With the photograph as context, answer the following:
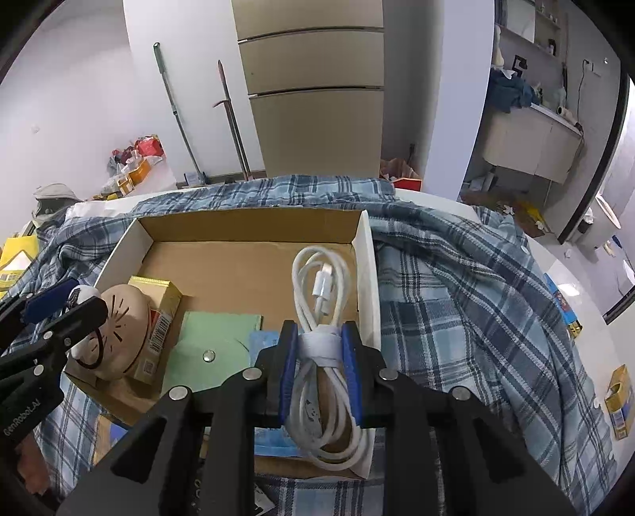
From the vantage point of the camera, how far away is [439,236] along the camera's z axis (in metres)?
0.175

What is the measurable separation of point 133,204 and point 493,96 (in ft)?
4.347

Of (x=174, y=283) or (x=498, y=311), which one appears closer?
(x=498, y=311)

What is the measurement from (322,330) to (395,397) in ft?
0.171

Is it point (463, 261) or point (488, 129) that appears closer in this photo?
point (463, 261)

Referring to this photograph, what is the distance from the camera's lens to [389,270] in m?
0.196

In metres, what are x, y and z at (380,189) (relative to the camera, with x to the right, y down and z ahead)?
(0.074, -0.088, 0.268)

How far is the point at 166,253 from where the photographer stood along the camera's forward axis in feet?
0.737

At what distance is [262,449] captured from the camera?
0.101 m

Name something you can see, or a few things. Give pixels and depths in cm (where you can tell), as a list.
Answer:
- blue plaid shirt [457,285]: 17.8 cm
- white tabletop [573,295]
- yellow carton [159,317]: 15.8 cm

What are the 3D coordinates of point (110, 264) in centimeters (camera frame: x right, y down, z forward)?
(-20.0, 0.0, 17.4)

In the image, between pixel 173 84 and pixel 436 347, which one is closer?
pixel 436 347

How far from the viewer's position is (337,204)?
0.233 m

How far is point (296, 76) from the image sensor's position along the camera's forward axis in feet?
2.276

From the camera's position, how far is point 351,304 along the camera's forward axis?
18.1 cm

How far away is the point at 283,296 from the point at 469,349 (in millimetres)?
150

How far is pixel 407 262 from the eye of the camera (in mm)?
201

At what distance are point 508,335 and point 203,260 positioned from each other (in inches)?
10.51
